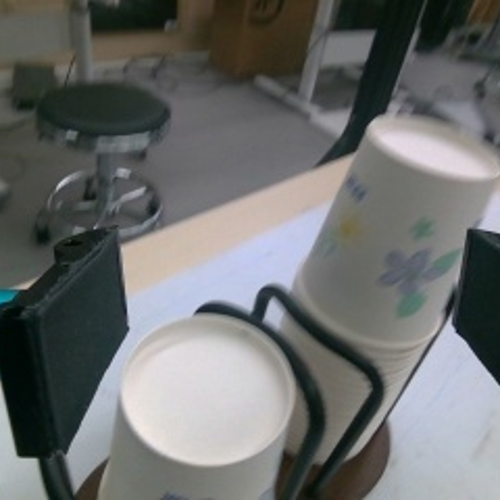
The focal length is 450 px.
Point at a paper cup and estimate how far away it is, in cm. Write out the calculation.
Position in the image: (209, 386)
Edge pixels: (120, 399), (283, 432)
Apparent size = √((283 - 120)² + (432 - 399)²) = 166 px
Physical size ≈ 4.8 cm
Distance from the camera = focal length × physical size / apparent size = 450 × 4.8 / 166 = 13.0 cm
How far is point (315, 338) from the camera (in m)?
0.178
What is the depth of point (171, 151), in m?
1.827
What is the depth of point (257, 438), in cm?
12.7
